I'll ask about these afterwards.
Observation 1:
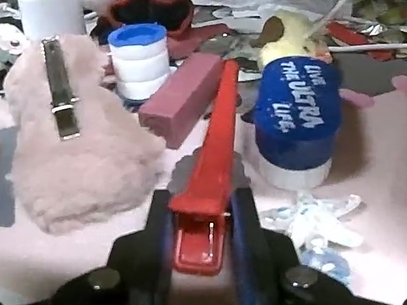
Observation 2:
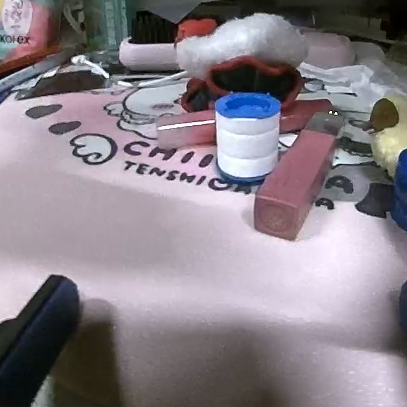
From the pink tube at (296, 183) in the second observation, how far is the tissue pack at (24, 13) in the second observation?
0.333 m.
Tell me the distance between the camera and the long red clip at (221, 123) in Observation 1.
0.157 m.
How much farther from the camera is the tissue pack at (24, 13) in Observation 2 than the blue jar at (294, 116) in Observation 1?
0.170 m.
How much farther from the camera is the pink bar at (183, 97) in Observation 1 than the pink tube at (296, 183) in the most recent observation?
0.029 m.
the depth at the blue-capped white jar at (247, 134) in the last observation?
0.161 m.
